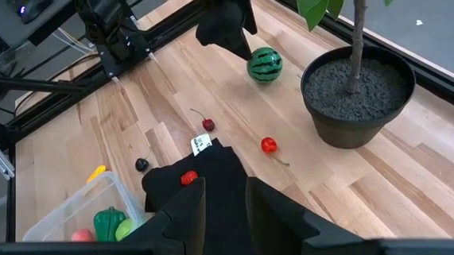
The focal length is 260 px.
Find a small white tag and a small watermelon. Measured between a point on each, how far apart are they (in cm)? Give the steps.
Small white tag: pixel (200, 142), depth: about 45.8 cm
Small watermelon: pixel (265, 63), depth: about 43.7 cm
Gap in the image plane: about 17.5 cm
Depth gap = 45.8 - 43.7 = 2.1 cm
Total distance = sqrt(gap in the image plane^2 + depth gap^2) = sqrt(17.5^2 + 2.1^2) = 17.6 cm
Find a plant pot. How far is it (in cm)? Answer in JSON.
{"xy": [345, 133], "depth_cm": 32.1}
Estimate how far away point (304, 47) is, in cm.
49.6
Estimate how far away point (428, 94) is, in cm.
37.0
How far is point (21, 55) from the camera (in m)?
2.722
